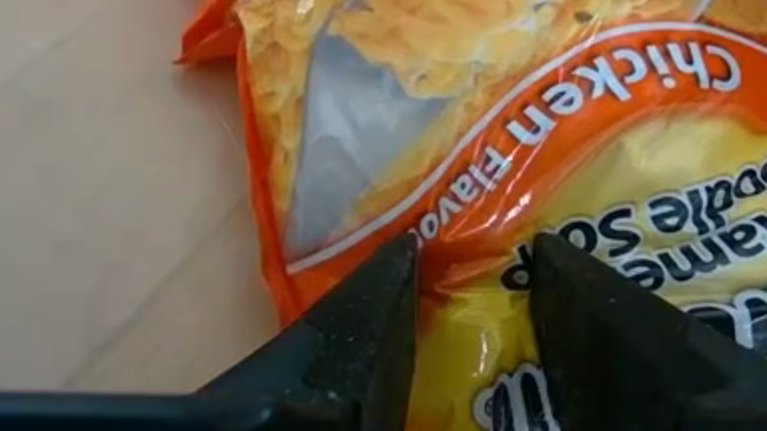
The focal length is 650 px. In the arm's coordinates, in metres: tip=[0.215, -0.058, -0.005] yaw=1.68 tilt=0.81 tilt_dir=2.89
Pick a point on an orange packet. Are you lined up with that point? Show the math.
Orange packet: at (567, 123)
Where the gripper would land, going straight down: (470, 260)
Offset right in the picture ≈ 0.010 m
Offset up in the picture ≈ 0.020 m
Picture right, in the arm's axes = (cos(yaw), sin(yaw)) = (cos(1.68), sin(1.68)) = (-0.109, 0.994)
Picture up, in the arm's axes = (-sin(yaw), cos(yaw)) = (-0.994, -0.109)
Move = offset right * picture right + offset up * picture up = 0.010 * (-0.109, 0.994) + 0.020 * (-0.994, -0.109) = (-0.021, 0.008) m
Target = tip + move = (0.215, -0.058) + (-0.021, 0.008) = (0.194, -0.050) m
Length of the move = sqrt((-0.021)^2 + 0.008^2) = 0.022 m
Lined up (within 0.02 m)? 0.022 >= 0.02, so no
